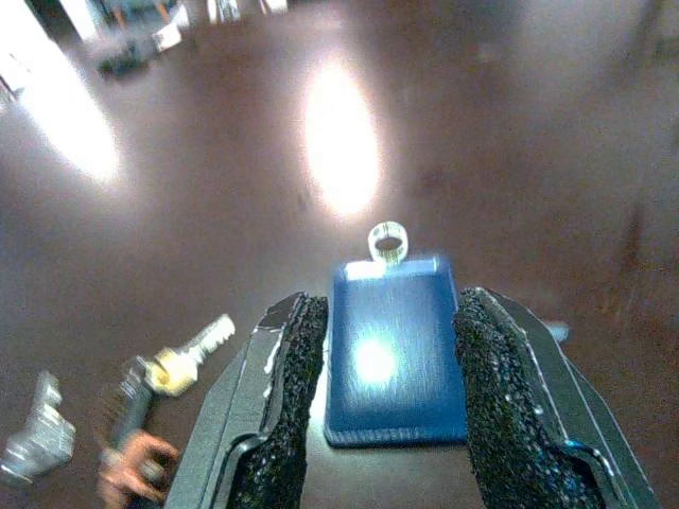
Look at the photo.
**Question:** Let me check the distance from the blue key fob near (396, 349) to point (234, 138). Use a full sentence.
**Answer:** The 3D distance between the blue key fob near (396, 349) and point (234, 138) comes to 25.9 cm.

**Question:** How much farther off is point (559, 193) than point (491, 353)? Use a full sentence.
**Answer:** Relative to the camera, point (559, 193) is deeper than point (491, 353) by 19.5 cm.

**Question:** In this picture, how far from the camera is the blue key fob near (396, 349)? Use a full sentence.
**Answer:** The distance between the lens and the blue key fob near (396, 349) is 21.1 cm.

